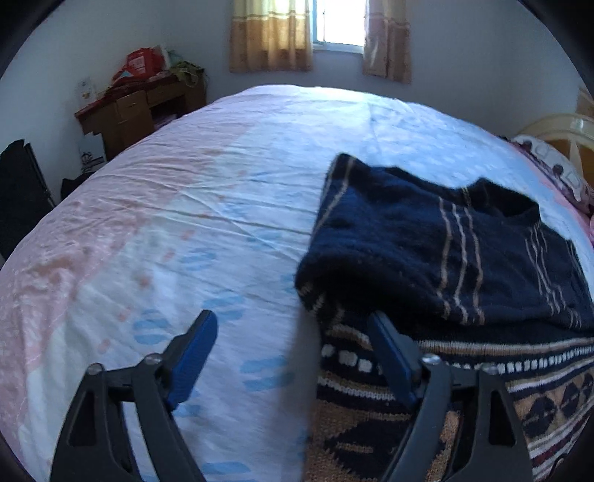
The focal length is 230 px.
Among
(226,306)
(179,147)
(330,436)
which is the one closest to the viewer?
(330,436)

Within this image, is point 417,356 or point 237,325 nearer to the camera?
point 417,356

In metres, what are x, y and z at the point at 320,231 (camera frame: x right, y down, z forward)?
(0.021, -0.014, 0.153)

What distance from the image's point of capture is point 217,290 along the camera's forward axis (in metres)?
0.153

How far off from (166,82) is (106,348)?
1.975 meters

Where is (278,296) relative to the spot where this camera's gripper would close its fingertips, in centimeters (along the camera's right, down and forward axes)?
(-0.7, -0.5, 2.1)

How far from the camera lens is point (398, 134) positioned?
1.316 feet

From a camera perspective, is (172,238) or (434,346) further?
(172,238)

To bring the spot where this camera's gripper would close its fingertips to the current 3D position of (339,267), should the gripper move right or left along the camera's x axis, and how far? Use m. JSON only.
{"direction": "right", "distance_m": 0.028}

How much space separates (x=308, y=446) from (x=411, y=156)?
15.98 inches

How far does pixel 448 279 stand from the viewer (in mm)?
129

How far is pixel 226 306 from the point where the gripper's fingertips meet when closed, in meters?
0.044

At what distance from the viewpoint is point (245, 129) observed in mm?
388

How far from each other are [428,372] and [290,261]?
0.126 metres

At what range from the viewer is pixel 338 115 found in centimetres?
46.7

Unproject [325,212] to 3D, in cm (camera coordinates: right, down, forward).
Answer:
(2.8, -3.1, 17.5)

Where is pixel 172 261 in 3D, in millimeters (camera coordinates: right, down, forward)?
(-96, 8, 169)

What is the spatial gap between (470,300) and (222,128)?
48.4 cm

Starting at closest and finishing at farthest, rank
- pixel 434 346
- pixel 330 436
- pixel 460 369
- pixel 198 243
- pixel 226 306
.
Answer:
1. pixel 460 369
2. pixel 330 436
3. pixel 434 346
4. pixel 226 306
5. pixel 198 243

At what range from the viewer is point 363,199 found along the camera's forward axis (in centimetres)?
19.3

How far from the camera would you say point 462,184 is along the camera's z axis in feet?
0.874

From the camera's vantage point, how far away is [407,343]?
0.078 metres

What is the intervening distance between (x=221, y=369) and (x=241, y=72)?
224.0cm

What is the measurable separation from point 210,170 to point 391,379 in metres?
0.294

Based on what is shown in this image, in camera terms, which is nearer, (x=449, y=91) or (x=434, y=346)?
(x=434, y=346)

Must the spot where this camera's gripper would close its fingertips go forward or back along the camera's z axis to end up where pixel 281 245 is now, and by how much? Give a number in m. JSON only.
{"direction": "forward", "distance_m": 0.054}

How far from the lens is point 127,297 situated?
0.140 m
